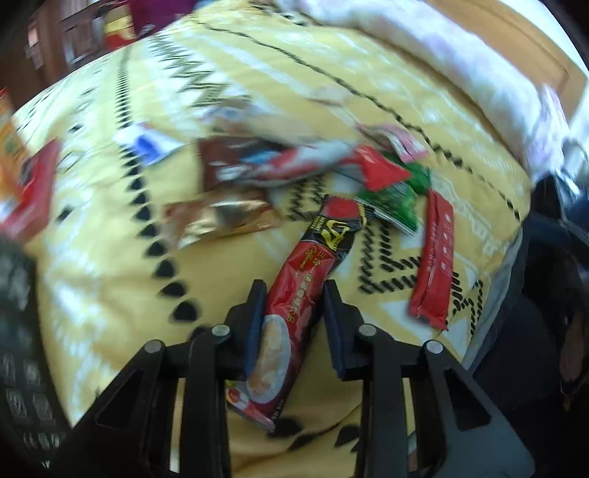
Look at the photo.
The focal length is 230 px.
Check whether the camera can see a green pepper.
no
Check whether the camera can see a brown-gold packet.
yes
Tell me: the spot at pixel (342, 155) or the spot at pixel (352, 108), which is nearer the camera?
the spot at pixel (342, 155)
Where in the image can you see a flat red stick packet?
(434, 265)
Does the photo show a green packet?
yes
